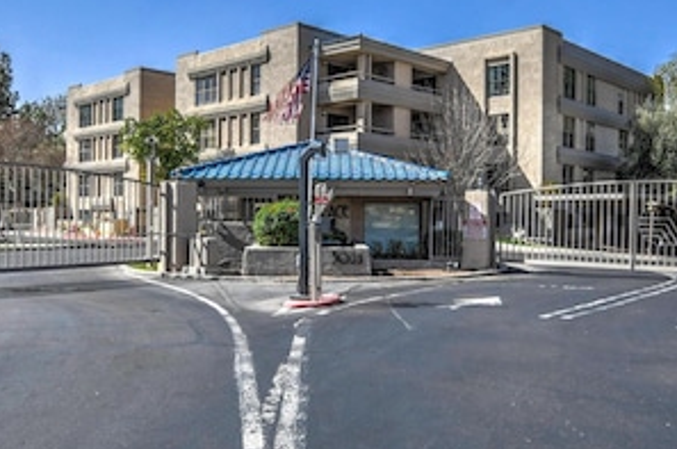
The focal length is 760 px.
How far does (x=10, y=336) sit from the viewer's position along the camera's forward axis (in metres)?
9.52

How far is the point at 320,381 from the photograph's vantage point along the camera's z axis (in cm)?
703

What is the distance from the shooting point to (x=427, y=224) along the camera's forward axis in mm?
22914

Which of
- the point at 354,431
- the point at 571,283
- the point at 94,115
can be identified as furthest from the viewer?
the point at 94,115

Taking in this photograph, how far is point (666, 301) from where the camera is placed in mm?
14190

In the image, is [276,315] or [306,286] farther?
[306,286]

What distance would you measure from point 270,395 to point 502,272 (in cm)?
1575

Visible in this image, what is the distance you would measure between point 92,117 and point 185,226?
154 feet

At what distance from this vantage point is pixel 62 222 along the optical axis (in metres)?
26.1

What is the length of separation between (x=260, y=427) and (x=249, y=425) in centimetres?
10

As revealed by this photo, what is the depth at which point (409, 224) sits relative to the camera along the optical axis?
22689 mm

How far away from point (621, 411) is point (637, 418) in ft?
0.68

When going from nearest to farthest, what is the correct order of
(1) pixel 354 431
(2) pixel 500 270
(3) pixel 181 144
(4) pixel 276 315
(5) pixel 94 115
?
(1) pixel 354 431, (4) pixel 276 315, (2) pixel 500 270, (3) pixel 181 144, (5) pixel 94 115

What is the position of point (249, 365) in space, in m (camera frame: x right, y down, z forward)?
(-0.90, 1.43, 7.76)

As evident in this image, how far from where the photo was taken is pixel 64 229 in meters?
26.8

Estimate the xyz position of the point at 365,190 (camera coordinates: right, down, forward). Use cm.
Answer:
(79, -100, 2208)

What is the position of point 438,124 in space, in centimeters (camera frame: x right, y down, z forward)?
(597, -600, 4523)

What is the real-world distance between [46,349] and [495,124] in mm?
40137

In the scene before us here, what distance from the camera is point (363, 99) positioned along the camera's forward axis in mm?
42293

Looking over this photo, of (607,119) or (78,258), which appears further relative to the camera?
(607,119)

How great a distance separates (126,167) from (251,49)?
52.1 ft

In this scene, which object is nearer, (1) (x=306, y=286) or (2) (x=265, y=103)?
(1) (x=306, y=286)

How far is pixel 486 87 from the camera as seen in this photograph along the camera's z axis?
46.5 meters
